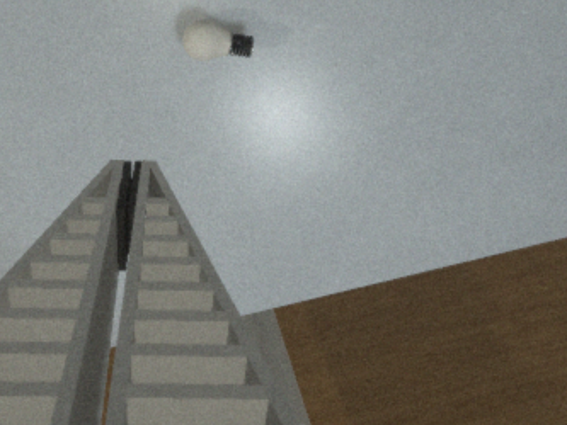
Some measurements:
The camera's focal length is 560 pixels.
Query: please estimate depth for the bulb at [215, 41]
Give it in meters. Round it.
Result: Depth: 0.38m.
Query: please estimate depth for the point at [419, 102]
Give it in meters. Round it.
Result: Depth: 0.46m.
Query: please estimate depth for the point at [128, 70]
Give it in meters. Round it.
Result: Depth: 0.40m.
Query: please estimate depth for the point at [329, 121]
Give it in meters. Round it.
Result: Depth: 0.45m.
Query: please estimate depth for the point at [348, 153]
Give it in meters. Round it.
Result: Depth: 0.47m.
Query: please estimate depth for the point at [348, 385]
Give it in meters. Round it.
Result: Depth: 0.79m.
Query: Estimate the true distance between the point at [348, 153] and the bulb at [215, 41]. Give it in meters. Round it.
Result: About 0.15m apart.
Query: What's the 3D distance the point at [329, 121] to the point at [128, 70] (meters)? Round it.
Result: Looks like 0.16m.
